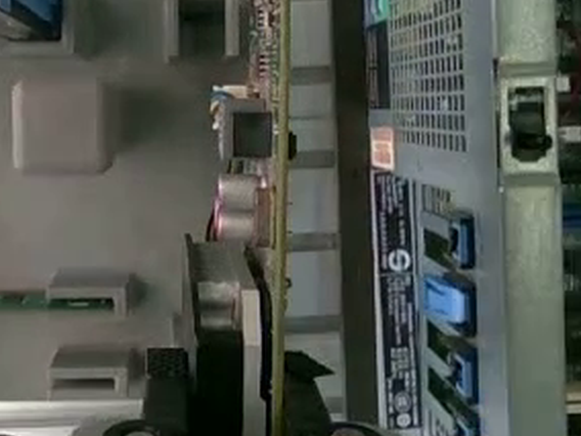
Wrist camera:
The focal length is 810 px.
Say the depth of the surface at (320, 275).
=> 397 millimetres
Find the depth of the surface at (334, 33).
=> 368 millimetres
Please tell me the depth of the surface at (70, 359) as seen from the camera.
=> 370 millimetres
distance from camera to the surface at (528, 230)?
=> 227 millimetres
Work out how far the surface at (432, 400) is from the surface at (320, 275).
=> 83 millimetres
